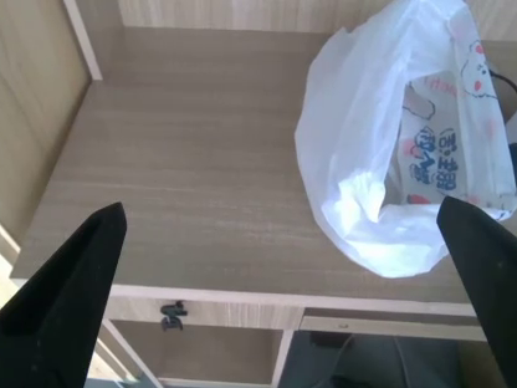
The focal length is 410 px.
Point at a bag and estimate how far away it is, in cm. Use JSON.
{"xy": [384, 159], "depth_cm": 34.8}
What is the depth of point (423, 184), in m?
0.497
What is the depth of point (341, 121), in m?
0.400
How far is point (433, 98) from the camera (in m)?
0.556
